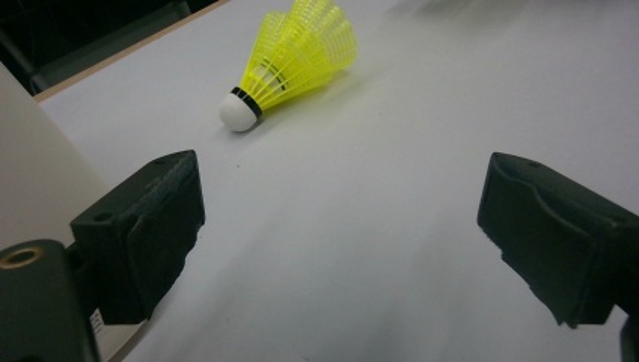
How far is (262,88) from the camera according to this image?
0.737 ft

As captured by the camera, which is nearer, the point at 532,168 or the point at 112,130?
the point at 532,168

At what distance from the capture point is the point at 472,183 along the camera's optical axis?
166mm

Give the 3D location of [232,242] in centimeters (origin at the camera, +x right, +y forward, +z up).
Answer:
(-4.4, 16.7, -3.1)

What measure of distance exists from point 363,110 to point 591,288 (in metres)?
0.181

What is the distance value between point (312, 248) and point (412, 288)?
4.8 cm

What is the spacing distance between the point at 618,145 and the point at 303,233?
0.548 feet

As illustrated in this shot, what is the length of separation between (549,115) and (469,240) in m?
0.106

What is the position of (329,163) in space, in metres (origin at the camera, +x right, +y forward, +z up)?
(0.006, 0.196, 0.011)

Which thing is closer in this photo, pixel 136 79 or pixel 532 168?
pixel 532 168

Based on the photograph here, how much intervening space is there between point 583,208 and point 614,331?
78 mm

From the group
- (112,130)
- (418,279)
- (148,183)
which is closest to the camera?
(148,183)

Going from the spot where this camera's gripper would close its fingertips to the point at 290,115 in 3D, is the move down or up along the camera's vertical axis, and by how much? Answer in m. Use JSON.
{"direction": "up", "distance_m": 0.044}

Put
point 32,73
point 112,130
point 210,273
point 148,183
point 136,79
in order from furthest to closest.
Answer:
1. point 32,73
2. point 136,79
3. point 112,130
4. point 210,273
5. point 148,183

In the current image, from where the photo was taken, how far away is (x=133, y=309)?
0.070 metres

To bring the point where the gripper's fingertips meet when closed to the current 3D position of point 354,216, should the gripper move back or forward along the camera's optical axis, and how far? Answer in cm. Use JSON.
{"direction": "forward", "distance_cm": 5.7}

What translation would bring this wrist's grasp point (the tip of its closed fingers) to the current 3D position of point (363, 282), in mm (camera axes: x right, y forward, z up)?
(14, 31, -48)

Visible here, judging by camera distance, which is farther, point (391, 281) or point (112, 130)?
point (112, 130)

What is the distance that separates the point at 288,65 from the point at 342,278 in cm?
15.4

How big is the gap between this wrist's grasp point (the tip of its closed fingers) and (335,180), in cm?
7.7

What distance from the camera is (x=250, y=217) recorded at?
0.579 feet

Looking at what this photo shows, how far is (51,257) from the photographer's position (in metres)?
0.063

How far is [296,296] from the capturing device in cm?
14.0

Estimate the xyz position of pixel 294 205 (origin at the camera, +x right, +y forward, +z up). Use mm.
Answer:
(-13, 177, -13)

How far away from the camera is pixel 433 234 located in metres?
0.149

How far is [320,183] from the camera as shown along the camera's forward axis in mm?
186

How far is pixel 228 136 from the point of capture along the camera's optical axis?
9.30 inches
